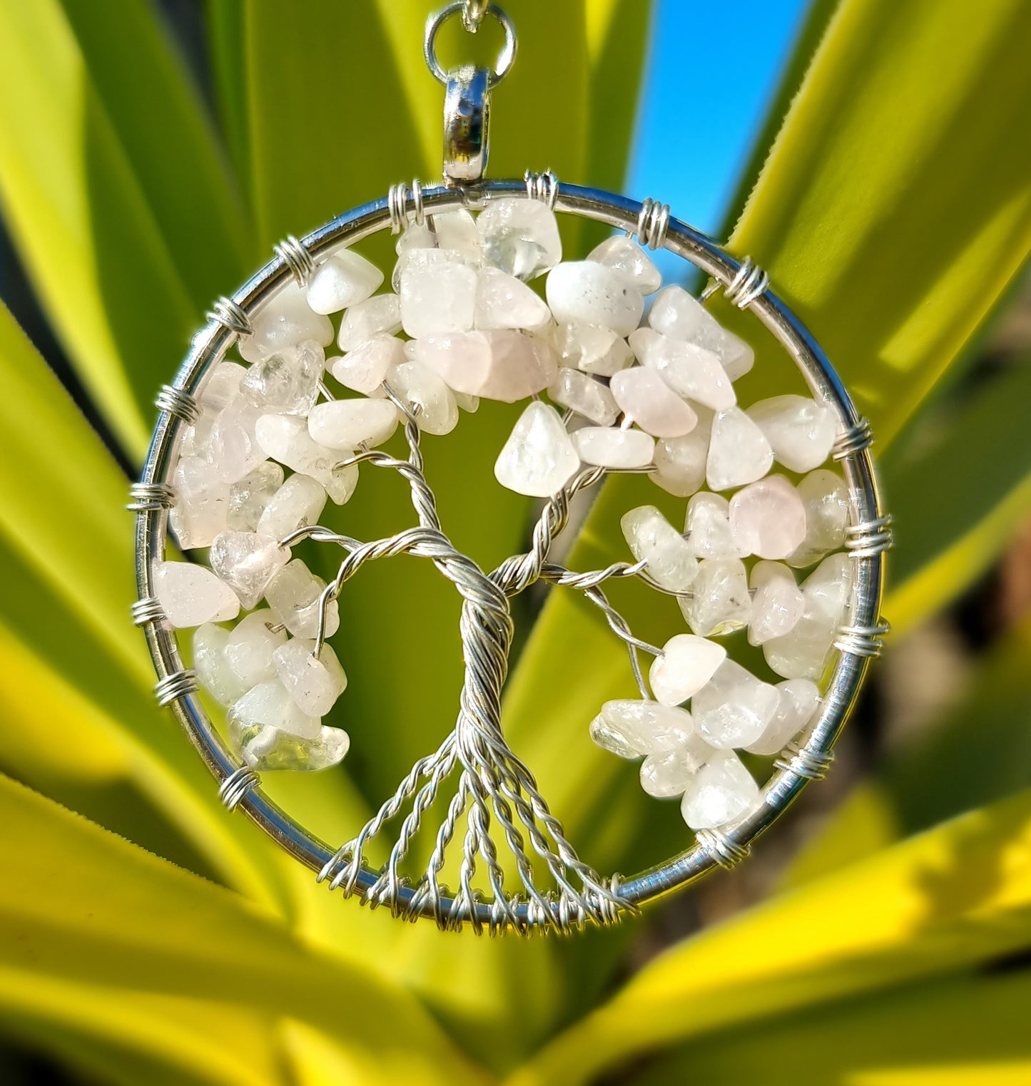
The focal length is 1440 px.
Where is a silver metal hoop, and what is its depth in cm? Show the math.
Position in the image: (857, 544)
Endpoints: (147, 473), (877, 635)
Apparent span = √((877 − 147)² + (635 − 473)²) = 748 px
Physical span ≈ 5.1 cm
Depth = focal length × physical span ÷ apparent span = 1440 × 5.1 ÷ 748 = 9.8 cm
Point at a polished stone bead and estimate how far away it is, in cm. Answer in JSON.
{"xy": [685, 369], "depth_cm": 9.7}
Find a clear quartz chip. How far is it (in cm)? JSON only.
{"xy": [698, 329], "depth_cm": 9.7}
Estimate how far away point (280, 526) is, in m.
0.10
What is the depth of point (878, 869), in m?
0.10
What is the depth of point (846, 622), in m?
0.10
